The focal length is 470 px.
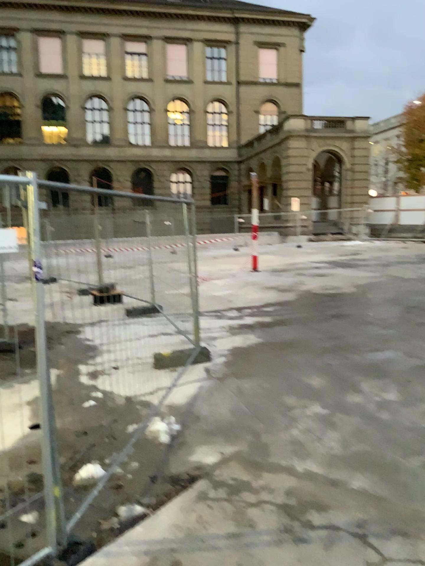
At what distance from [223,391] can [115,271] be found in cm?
217

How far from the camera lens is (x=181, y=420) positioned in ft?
13.8

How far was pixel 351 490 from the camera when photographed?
2.94 metres

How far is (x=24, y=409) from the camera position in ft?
15.5

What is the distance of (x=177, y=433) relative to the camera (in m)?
3.96

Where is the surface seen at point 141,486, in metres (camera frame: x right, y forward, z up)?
(-0.46, 3.13, -1.40)

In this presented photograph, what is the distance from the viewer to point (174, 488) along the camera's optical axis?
308 cm

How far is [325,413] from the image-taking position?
4137 mm

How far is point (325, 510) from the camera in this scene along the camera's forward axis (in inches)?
108

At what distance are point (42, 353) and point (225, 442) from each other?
2.02m

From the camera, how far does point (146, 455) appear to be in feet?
11.8

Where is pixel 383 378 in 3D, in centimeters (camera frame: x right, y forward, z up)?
(178, 489, -105)

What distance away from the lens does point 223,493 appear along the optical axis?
298 cm

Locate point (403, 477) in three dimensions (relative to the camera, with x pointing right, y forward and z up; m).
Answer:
(1.26, 3.09, -1.32)
